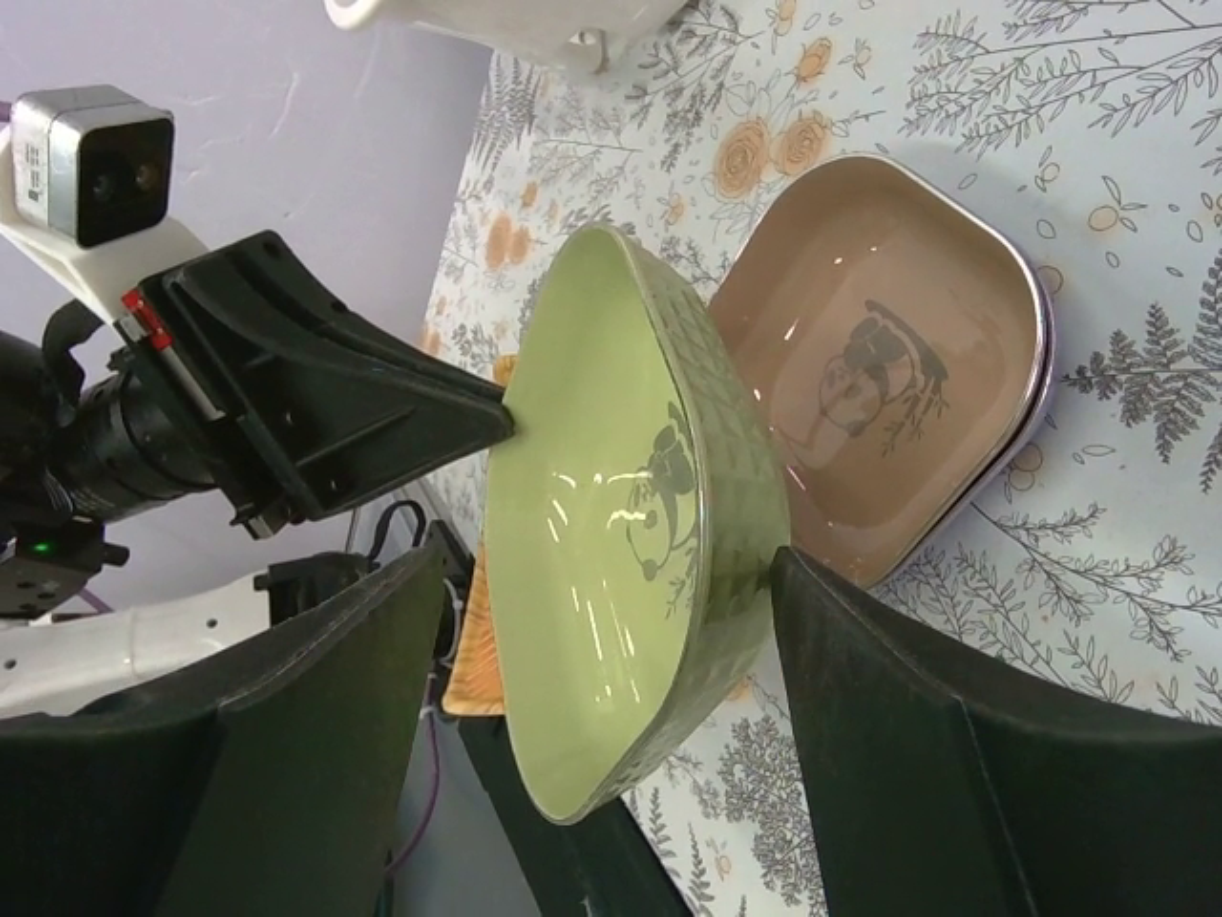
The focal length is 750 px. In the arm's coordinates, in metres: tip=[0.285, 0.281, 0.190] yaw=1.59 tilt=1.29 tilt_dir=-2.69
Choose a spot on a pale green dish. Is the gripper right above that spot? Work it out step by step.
Pale green dish: pixel (638, 520)
Where the gripper would land: (1039, 582)
Offset right in the picture ≈ -0.064 m
Offset up in the picture ≈ 0.018 m
Picture right, in the arm's axes = (cos(yaw), sin(yaw)) = (cos(1.59), sin(1.59)) = (-0.019, 1.000)
Picture up, in the arm's axes = (-sin(yaw), cos(yaw)) = (-1.000, -0.019)
Move = offset right × picture right + offset up × picture up = -0.064 × (-0.019, 1.000) + 0.018 × (-1.000, -0.019) = (-0.017, -0.064) m
Goal = tip + move = (0.285, 0.281) + (-0.017, -0.064) = (0.268, 0.217) m
Distance to move = √((-0.017)² + (-0.064)²) = 0.066 m
Lined up (within 0.02 m)? 0.066 ≥ 0.02, so no
